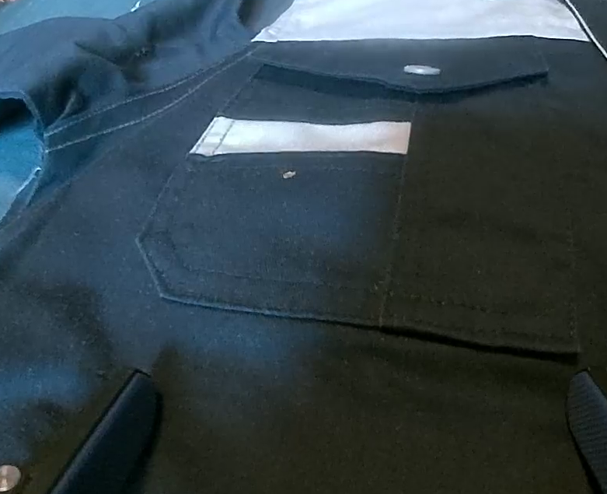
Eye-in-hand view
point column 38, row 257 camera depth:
15 centimetres
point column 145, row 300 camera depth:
13 centimetres
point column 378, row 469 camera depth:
9 centimetres
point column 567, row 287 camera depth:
11 centimetres
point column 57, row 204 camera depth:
17 centimetres
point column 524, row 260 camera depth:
12 centimetres
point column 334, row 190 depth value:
15 centimetres
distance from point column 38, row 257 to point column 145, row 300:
5 centimetres
